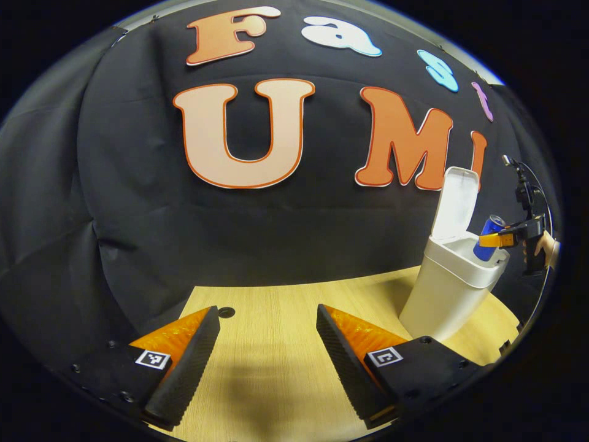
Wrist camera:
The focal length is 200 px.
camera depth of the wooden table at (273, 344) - 41.6 cm
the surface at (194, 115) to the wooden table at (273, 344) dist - 67.3 cm
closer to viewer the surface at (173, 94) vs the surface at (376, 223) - The surface at (173, 94)
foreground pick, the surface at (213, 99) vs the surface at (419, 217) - The surface at (213, 99)
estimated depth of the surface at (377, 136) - 42.7 cm
